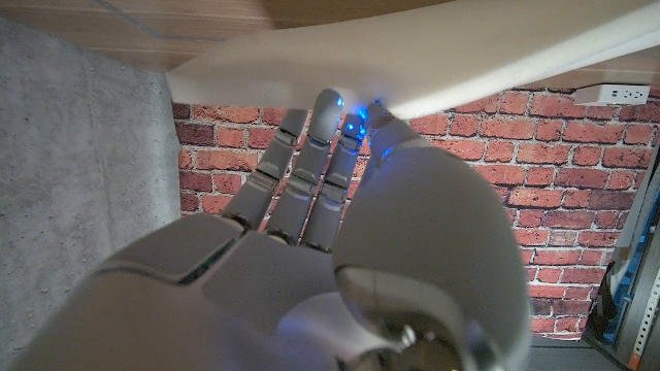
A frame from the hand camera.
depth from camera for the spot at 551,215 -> ~79.8 cm
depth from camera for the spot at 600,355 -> ~167.7 cm
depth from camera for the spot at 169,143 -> ~79.9 cm
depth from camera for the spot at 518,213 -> ~79.2 cm
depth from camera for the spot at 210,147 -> ~71.2 cm
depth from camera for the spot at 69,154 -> ~49.4 cm
